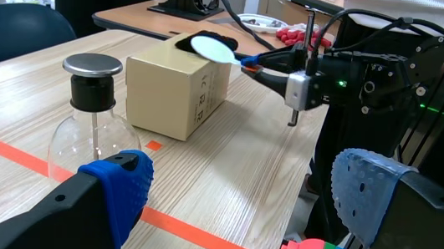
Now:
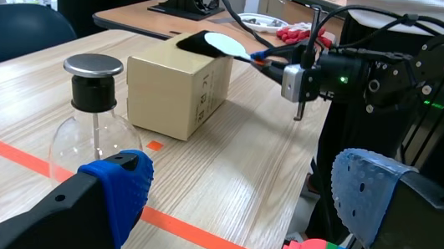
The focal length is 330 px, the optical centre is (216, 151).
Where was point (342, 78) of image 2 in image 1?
[341, 82]
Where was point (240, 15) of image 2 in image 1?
[240, 15]
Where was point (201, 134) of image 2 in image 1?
[200, 135]
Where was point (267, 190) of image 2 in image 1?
[265, 191]
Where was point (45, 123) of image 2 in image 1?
[44, 122]
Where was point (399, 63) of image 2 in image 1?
[393, 65]
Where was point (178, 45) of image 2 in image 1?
[177, 45]
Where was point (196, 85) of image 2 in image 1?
[195, 86]
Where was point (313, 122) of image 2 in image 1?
[312, 123]
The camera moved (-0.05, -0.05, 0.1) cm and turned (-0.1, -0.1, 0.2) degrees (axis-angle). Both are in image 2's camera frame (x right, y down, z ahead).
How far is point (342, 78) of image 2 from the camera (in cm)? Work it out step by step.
Same point in image 1: (341, 82)
Lens distortion: small
With the camera's turn undone = (341, 82) rotated by (0.1, 0.1, -0.2) degrees = (341, 81)
Shift in y = 81 − 78 = 3 px, too small to triangulate
Depth ≈ 42.7 cm
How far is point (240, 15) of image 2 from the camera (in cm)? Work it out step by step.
Same point in image 1: (240, 15)
Lens distortion: small
With the camera's turn undone = (240, 15) rotated by (0.1, 0.1, -0.2) degrees = (240, 14)
Shift in y = 14 − 15 = -1 px, too small to triangulate
Depth ≈ 110.6 cm
